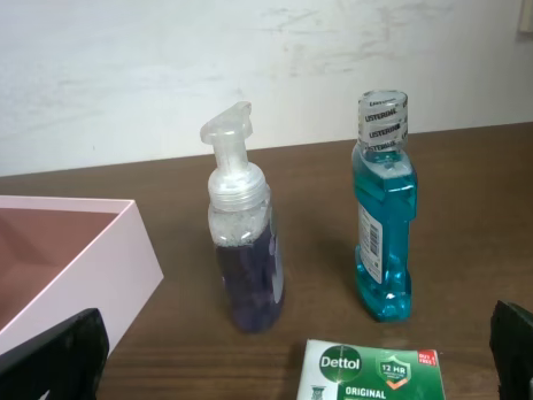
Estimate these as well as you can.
**From the camera, which is not to the right of the other, the pale pump bottle seen at (240,208) or the blue mouthwash bottle seen at (386,183)? Return JSON.**
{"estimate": "the pale pump bottle"}

**Would a gripper entering from the right border of the photo reach the blue mouthwash bottle seen at (386,183) sooner than one entering from the left border? Return JSON.**
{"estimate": "yes"}

